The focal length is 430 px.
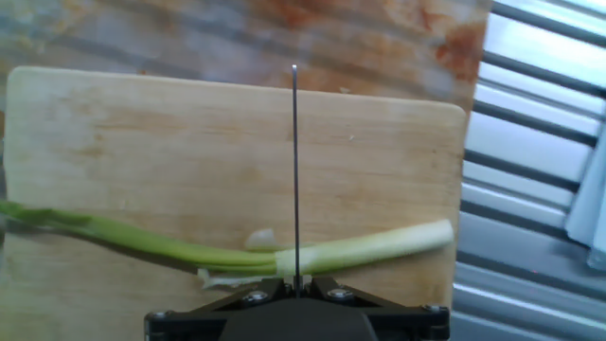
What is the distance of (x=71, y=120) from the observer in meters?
0.306

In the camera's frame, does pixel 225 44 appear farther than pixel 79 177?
Yes

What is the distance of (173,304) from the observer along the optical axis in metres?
0.314

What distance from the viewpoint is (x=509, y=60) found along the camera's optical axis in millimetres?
346

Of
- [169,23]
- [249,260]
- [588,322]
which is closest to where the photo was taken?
[249,260]

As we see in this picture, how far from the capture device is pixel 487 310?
13.69 inches

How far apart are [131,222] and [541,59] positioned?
1.127ft

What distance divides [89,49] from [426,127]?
0.260m

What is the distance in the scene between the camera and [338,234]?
0.321 m

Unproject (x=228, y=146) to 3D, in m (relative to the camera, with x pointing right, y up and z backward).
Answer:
(-0.057, 0.015, -0.315)

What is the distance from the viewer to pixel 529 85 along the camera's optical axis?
1.141 ft

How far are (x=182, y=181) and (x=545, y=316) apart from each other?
0.311 metres

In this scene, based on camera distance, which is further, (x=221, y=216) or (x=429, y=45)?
(x=429, y=45)

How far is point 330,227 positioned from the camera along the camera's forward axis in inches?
12.62

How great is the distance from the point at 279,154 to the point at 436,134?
120 mm

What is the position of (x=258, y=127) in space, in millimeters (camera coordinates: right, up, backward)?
(-35, 29, -316)

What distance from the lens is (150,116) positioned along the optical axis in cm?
31.0

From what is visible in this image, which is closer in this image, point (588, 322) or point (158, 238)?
point (158, 238)

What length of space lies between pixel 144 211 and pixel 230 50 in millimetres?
137

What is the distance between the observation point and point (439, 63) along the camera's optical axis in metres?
0.341

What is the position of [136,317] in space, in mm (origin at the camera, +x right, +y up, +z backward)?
(-123, -110, -313)

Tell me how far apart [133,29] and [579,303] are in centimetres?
41.9

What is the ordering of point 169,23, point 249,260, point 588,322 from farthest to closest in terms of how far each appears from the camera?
point 588,322
point 169,23
point 249,260
